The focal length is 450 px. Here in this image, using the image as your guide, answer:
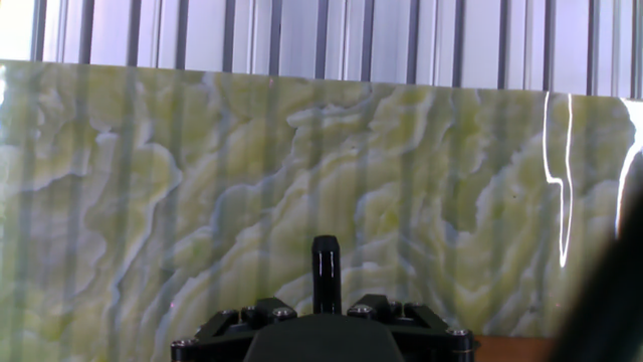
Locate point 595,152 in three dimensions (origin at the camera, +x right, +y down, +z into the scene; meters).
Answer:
(0.238, -0.031, 0.401)

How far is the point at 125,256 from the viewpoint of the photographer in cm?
38.5

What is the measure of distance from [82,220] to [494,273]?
13.98 inches

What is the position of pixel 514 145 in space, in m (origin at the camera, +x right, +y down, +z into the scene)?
(0.166, -0.037, 0.399)

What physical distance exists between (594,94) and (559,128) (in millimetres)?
46

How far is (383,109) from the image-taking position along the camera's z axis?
0.397m

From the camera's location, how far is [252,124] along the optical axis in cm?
39.3

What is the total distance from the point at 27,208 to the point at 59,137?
66 mm

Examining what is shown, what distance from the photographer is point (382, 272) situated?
393 millimetres

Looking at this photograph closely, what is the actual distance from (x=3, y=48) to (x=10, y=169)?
0.104m

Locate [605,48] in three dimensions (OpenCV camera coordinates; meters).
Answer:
(0.250, -0.124, 0.406)

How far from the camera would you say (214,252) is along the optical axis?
1.273 ft

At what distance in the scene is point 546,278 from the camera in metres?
0.397

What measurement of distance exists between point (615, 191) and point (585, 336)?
12.9 cm

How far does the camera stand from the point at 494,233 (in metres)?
0.396

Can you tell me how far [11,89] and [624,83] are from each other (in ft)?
1.755

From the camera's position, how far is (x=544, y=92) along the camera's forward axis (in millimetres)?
401

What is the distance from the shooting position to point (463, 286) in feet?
1.295
